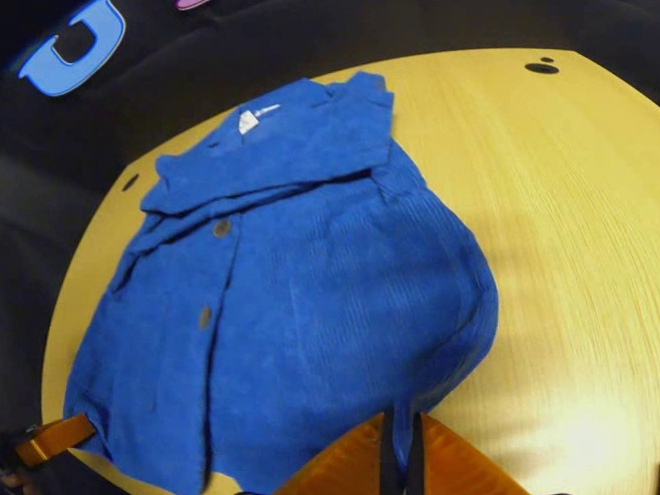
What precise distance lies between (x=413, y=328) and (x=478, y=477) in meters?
0.126

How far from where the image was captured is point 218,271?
0.945 feet

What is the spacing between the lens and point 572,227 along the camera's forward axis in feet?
0.628

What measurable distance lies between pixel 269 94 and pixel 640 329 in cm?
66.9

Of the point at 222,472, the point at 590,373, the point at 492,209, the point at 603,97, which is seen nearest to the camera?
the point at 590,373

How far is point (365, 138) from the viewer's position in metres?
0.324

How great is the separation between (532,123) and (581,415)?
1.060 ft

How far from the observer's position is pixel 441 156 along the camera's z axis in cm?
29.1

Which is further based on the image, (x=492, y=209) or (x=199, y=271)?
(x=199, y=271)

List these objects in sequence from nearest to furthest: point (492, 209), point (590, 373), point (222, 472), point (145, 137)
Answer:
1. point (590, 373)
2. point (222, 472)
3. point (492, 209)
4. point (145, 137)

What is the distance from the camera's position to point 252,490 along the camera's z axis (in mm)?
153

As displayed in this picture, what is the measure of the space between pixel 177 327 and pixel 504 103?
17.72 inches

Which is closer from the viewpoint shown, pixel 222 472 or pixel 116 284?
pixel 222 472

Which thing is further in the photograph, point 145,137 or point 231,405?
point 145,137

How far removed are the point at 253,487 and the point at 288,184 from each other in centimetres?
29.6

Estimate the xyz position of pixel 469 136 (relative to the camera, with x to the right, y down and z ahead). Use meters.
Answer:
(0.137, -0.137, 0.296)

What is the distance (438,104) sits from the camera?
14.01 inches

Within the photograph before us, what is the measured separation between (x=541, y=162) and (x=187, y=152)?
1.841 feet

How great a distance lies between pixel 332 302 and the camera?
22.6 cm

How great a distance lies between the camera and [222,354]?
9.10 inches

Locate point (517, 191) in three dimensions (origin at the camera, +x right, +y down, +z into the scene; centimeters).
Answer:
(15.1, -5.8, 23.1)

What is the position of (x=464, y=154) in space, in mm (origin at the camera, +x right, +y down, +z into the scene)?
(124, -106, 281)

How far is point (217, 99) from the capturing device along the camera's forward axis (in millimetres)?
618
